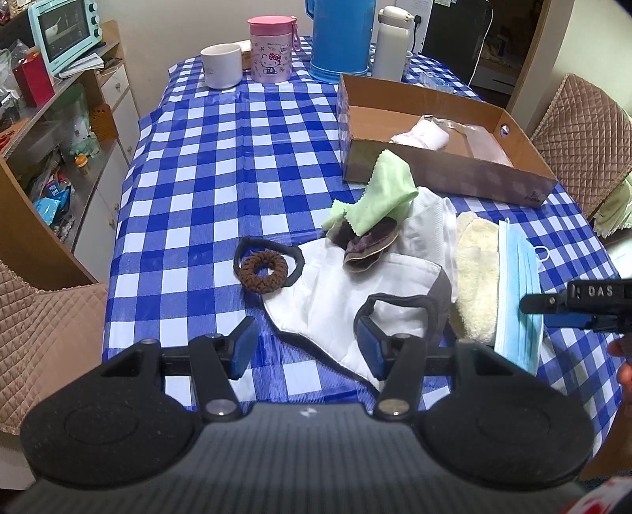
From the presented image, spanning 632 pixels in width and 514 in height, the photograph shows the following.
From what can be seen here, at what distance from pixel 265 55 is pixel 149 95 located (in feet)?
3.228

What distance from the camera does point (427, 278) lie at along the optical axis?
224 mm

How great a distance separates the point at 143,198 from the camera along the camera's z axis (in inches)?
13.19

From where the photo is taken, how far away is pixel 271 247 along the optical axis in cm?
29.6

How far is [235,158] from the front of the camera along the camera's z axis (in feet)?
1.248

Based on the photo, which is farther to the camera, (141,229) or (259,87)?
(259,87)

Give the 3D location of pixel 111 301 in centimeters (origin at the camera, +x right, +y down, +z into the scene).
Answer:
(-20.2, 5.2, 25.2)

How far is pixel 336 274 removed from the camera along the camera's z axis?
257mm

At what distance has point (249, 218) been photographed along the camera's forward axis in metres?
0.320

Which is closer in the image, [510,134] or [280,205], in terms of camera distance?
[280,205]

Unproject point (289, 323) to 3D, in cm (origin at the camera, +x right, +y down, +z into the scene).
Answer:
(-1.5, 5.8, 23.5)

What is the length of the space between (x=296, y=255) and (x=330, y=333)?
0.090 m

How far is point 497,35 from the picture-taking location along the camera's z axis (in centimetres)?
231.8

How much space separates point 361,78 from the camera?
16.98 inches

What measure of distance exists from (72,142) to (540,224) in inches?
53.58

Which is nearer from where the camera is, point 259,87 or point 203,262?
point 203,262

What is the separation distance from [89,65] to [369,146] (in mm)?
974

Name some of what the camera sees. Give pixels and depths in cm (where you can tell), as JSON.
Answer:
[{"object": "green cloth", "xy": [383, 194], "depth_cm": 23.5}, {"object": "brown hair tie", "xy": [263, 272]}, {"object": "teal oven", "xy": [59, 33]}, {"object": "cardboard box", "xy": [446, 174], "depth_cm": 33.5}, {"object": "white mug", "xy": [221, 65], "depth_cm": 46.9}]
